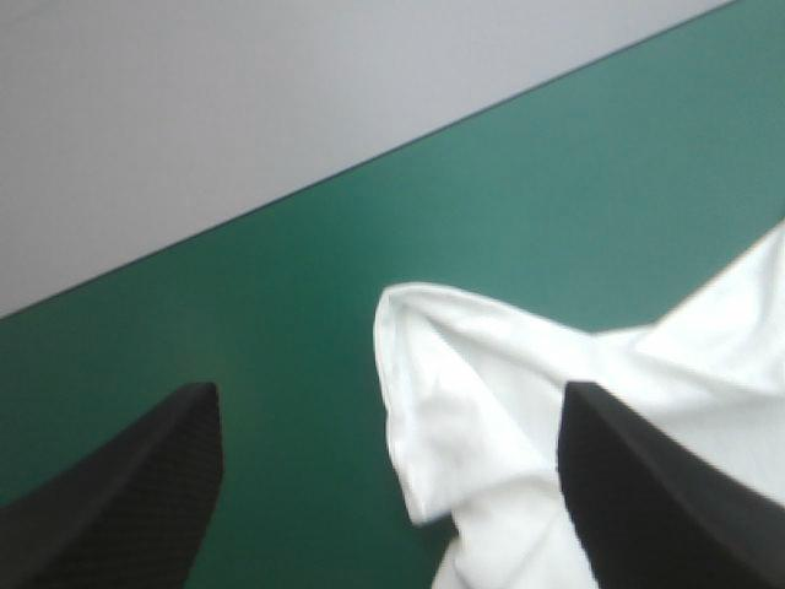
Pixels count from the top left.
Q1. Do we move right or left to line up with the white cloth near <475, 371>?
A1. Right

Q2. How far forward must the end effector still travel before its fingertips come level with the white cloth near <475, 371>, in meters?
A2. 0.180 m

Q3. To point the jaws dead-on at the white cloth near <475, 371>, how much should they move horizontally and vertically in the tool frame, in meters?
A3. Right by 0.047 m, down by 0.095 m

